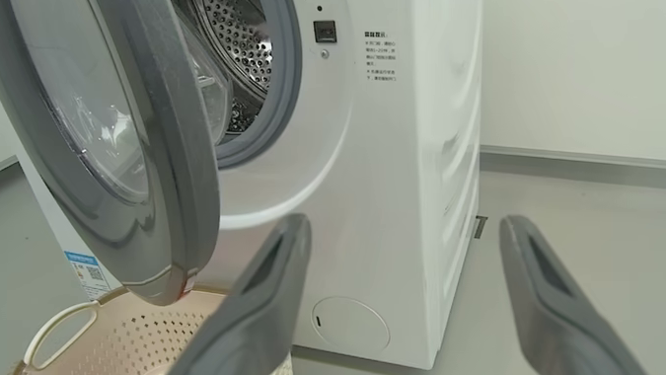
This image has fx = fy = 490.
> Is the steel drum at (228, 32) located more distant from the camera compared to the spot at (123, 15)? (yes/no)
Yes
